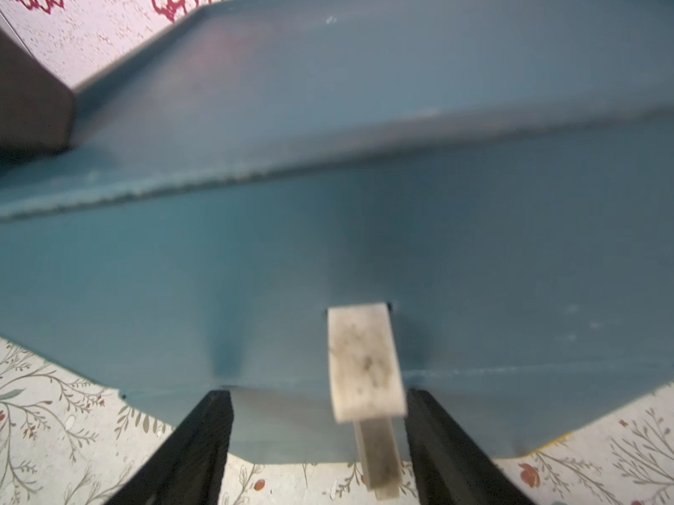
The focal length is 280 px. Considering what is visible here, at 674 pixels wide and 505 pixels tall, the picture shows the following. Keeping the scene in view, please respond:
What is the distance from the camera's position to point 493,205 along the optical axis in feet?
0.160

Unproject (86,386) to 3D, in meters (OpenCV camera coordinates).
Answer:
(-0.251, 0.125, 0.266)

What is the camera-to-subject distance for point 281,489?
0.202m

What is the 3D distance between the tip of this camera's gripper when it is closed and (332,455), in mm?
115

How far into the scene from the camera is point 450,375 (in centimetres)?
9.2

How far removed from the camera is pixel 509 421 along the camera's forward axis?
5.10 inches

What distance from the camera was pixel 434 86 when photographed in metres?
0.066

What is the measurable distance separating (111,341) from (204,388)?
0.035m

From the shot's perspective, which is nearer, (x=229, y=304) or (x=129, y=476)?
(x=229, y=304)

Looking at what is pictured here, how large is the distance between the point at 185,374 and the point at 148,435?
0.706 ft

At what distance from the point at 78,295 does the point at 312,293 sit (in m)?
0.051

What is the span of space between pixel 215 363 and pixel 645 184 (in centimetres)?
10.0

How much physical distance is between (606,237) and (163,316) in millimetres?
92

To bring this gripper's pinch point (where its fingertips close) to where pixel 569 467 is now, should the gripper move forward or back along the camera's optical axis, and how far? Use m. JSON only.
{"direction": "forward", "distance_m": 0.100}

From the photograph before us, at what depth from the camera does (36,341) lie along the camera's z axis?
7.0 centimetres

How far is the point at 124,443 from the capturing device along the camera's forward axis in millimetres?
231

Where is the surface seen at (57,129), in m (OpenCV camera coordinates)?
(-0.068, -0.028, 0.063)

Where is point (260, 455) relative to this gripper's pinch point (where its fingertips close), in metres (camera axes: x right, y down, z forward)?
(-0.044, 0.073, 0.085)

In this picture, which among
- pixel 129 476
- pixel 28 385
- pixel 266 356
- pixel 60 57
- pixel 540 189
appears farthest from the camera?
pixel 60 57

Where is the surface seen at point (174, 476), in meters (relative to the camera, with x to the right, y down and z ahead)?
(-0.037, 0.048, 0.063)

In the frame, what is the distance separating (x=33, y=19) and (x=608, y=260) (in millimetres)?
722

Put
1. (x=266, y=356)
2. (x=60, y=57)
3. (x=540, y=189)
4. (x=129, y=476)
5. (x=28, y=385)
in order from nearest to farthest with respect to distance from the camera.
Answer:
(x=540, y=189)
(x=266, y=356)
(x=129, y=476)
(x=28, y=385)
(x=60, y=57)

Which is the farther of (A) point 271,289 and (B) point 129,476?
(B) point 129,476

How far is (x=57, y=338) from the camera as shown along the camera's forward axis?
6.9 cm

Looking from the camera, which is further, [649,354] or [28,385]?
[28,385]

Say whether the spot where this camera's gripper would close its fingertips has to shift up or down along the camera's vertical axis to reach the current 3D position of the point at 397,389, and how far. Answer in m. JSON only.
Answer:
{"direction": "up", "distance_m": 0.026}

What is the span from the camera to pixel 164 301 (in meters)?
0.061
